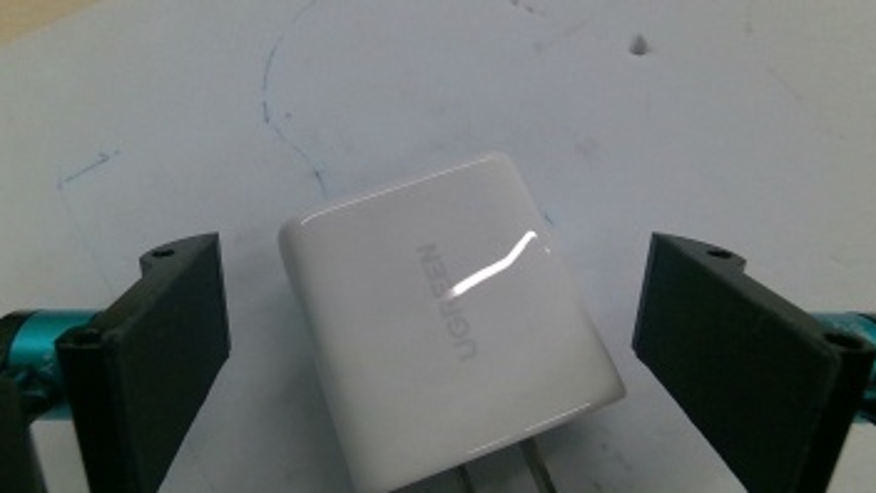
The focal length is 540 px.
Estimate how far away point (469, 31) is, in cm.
14.3
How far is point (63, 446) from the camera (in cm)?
9.7
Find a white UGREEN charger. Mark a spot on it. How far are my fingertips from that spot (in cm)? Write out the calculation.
Where the fingertips would meet: pixel (429, 294), depth ≈ 11.4 cm
White UGREEN charger: pixel (466, 364), depth ≈ 8.8 cm
Ahead = object depth - fingertip depth = 8.8 - 11.4 = -2.6 cm
Right of the fingertips ≈ 0.4 cm
Down from the fingertips ≈ 1.0 cm
Straight-line distance = √(ahead² + right² + down²) = √((-2.6)² + 0.4² + 1.0²) = 2.8 cm
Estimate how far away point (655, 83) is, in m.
0.138
